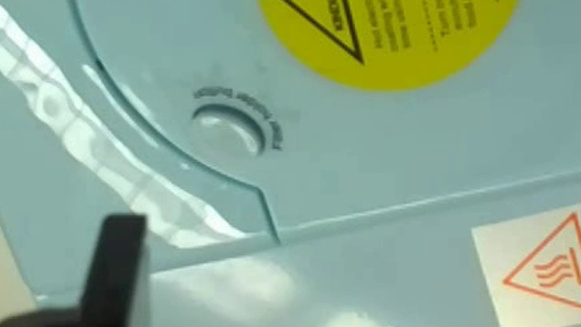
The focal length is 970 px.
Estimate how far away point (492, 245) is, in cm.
26.3
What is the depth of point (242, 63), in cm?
25.2
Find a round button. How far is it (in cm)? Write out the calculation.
Position in the image: (229, 130)
Edges: (192, 119), (263, 142)
Size in pixels = √((263 − 192)² + (142 − 119)²) = 75 px
Actual size ≈ 2.0 cm
Depth = focal length × actual size ÷ size in pixels = 970 × 2.0 ÷ 75 = 25.9 cm
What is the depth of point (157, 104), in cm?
25.9
